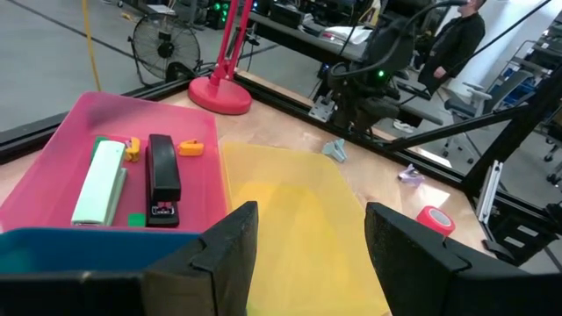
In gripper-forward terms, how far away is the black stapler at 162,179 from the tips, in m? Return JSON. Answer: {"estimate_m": 0.200}
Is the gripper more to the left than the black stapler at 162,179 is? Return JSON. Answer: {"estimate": false}
